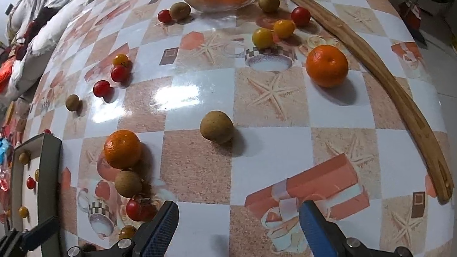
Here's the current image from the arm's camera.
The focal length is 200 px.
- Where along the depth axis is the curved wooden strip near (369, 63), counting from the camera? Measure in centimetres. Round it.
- around 15 centimetres
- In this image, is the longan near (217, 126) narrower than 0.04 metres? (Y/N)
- Y
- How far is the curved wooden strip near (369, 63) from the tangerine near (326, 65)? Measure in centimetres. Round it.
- around 6 centimetres
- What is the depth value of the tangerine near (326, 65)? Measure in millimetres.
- around 134 millimetres
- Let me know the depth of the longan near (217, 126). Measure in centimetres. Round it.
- around 14 centimetres
